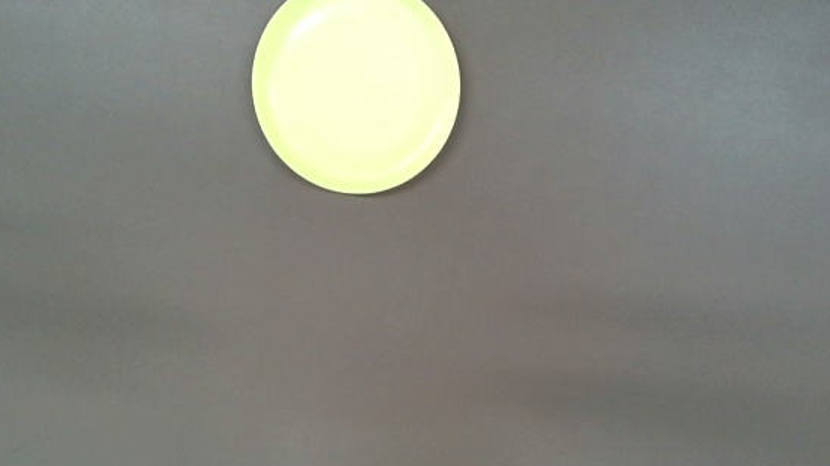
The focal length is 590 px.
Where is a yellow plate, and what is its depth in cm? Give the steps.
Position in the image: (355, 67)
Opposite edges: (252, 84), (459, 84)
Apparent span = 459 - 252 = 207 px
Real span ≈ 18.5 cm
Distance from the camera = focal length · real span / apparent span = 590 · 18.5 / 207 = 52.7 cm
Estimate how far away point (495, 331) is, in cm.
59.3
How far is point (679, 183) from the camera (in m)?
0.547
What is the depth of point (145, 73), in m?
0.535
